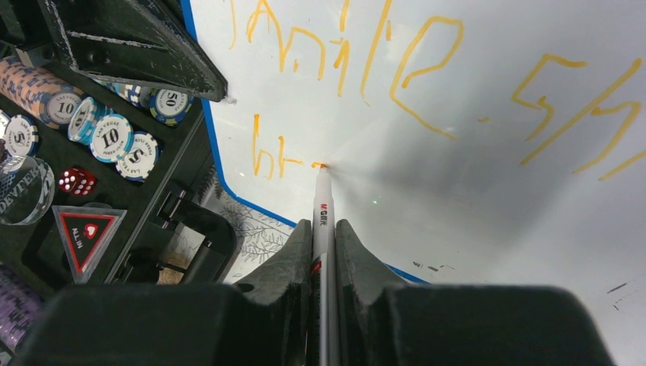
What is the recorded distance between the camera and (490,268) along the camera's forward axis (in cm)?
18.2

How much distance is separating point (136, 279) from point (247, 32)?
204 mm

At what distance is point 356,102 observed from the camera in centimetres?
15.3

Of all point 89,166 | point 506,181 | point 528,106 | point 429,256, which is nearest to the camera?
point 528,106

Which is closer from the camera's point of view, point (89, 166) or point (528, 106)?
point (528, 106)

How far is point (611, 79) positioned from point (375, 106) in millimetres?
83

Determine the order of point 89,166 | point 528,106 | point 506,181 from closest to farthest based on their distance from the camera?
point 528,106 < point 506,181 < point 89,166

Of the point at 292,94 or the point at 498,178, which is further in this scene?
the point at 292,94

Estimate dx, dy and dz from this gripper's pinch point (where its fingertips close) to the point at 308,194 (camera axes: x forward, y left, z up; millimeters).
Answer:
(65, 11, 13)

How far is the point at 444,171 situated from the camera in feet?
0.510

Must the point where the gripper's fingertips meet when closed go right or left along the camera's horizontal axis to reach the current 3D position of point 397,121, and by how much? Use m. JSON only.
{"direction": "right", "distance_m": 0.033}

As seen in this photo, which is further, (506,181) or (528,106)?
(506,181)

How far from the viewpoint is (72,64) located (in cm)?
17.6

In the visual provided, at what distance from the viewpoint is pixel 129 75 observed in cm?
18.9

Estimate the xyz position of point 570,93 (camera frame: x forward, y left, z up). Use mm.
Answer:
(113, -85, 32)

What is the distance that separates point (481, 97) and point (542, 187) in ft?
0.160

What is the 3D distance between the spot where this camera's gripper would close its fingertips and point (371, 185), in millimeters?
46

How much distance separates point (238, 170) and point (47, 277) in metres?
0.186

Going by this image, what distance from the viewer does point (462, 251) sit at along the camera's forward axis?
0.184 meters

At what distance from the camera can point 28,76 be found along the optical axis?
0.885ft

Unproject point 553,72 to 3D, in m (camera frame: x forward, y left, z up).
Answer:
(0.111, -0.077, 0.039)

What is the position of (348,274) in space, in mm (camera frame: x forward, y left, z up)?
(87, -6, -23)

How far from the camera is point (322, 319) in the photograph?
0.097 meters

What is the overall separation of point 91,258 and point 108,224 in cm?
2.9

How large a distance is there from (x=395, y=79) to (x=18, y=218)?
31.4cm

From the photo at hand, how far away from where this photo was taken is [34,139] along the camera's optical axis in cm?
27.7

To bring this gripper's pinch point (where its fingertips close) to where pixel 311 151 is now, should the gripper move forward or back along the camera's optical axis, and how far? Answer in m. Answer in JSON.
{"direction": "forward", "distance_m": 0.038}
